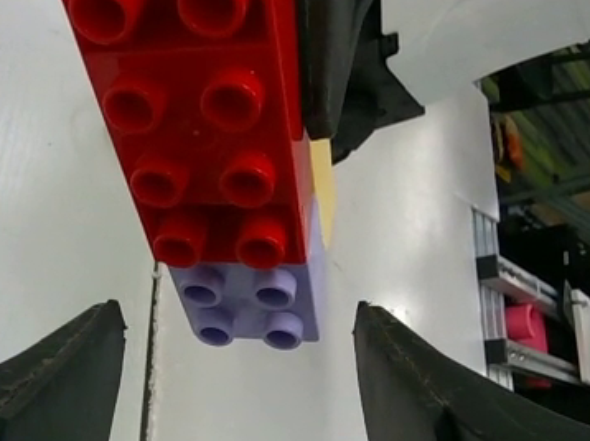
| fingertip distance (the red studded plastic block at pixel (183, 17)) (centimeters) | 7.8 |
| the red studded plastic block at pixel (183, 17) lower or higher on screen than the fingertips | higher |
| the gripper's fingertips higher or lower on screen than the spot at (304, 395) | higher |
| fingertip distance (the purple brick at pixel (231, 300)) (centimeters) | 1.8 |
